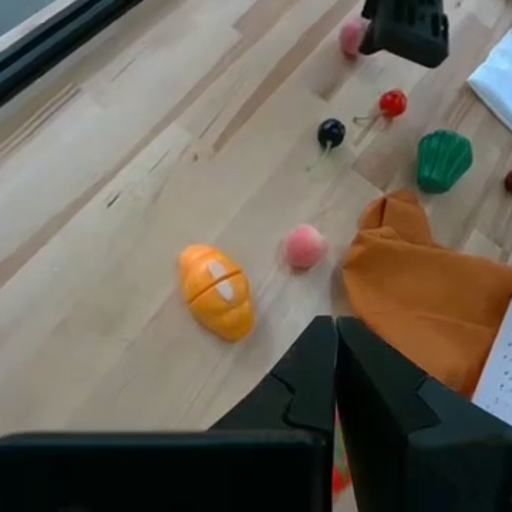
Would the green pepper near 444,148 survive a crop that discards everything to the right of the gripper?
No
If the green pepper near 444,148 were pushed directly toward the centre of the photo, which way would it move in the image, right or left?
Left
